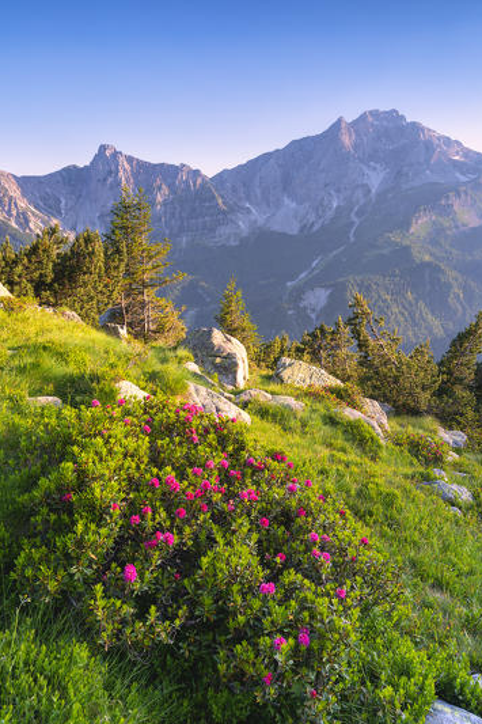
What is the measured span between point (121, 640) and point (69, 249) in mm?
37808

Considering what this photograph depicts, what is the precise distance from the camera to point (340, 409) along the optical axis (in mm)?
13279

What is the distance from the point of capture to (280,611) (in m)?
2.71

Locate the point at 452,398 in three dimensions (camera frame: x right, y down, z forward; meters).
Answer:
(14.16, 2.41, 22.87)

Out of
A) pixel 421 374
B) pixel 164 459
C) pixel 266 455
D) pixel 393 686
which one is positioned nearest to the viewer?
pixel 393 686

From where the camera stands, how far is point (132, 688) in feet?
7.89

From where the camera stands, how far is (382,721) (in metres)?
2.50

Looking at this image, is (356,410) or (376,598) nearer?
(376,598)

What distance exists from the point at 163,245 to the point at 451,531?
115ft

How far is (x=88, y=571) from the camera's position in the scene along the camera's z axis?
9.07 feet

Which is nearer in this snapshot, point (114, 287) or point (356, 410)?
point (356, 410)

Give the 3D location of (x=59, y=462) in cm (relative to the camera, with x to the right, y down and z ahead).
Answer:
(-224, 123, 417)

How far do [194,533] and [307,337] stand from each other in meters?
39.3

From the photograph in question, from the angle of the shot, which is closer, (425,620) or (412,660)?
(412,660)

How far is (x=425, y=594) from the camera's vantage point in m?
4.87

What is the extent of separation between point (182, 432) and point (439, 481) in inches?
301

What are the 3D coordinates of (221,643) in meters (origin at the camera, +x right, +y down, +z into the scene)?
(-0.15, 2.19, 2.71)

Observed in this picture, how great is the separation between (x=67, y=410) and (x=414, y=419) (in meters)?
19.6

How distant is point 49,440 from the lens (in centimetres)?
431

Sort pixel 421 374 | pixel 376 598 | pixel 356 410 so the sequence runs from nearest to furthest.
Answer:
1. pixel 376 598
2. pixel 356 410
3. pixel 421 374

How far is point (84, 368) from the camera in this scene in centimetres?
736

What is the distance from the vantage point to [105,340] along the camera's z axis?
10.7m

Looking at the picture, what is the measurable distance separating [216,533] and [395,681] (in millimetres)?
1798
